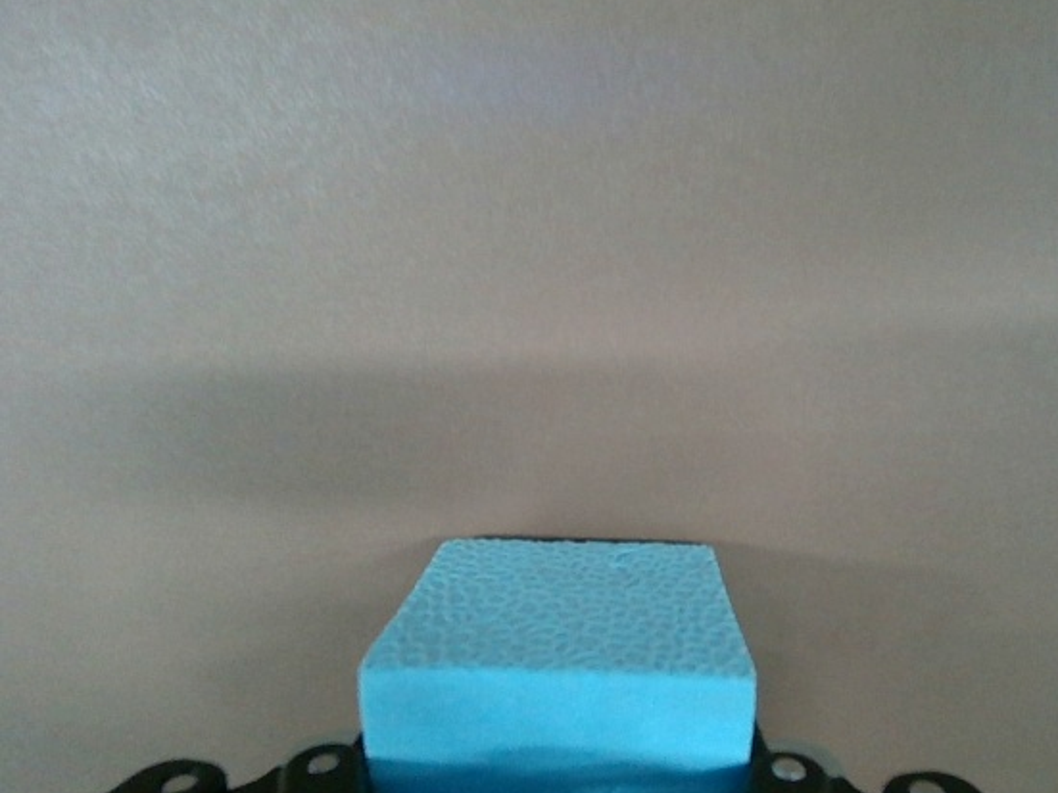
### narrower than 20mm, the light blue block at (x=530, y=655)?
nope

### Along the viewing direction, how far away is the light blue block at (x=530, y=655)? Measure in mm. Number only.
111

